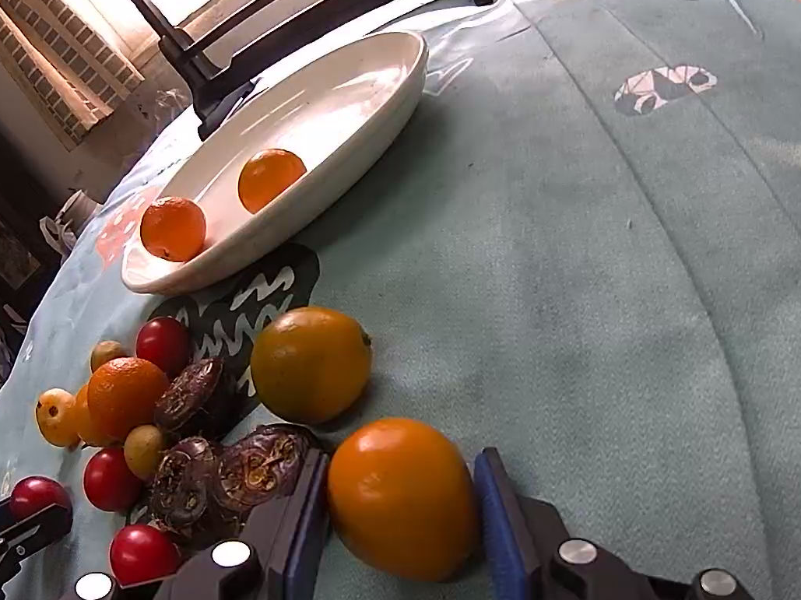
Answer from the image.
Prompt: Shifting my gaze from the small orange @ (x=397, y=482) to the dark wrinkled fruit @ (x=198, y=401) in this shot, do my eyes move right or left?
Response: left

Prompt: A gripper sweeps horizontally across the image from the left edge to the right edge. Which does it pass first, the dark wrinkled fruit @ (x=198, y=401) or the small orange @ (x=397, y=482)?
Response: the dark wrinkled fruit

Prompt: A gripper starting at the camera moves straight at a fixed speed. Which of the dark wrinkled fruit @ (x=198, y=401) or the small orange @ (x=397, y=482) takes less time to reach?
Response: the small orange

